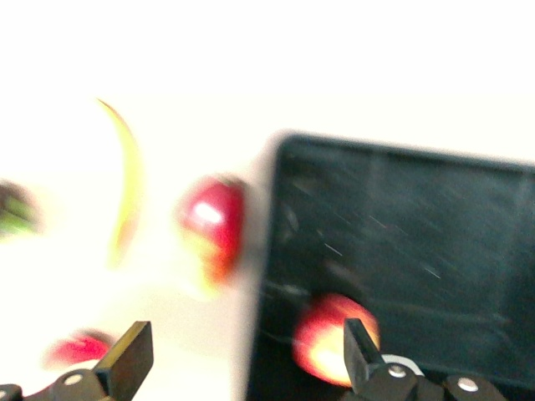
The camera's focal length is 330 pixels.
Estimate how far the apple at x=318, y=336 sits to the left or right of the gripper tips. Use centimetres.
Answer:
Right 5.3 centimetres
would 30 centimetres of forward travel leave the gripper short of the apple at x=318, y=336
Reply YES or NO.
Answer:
NO
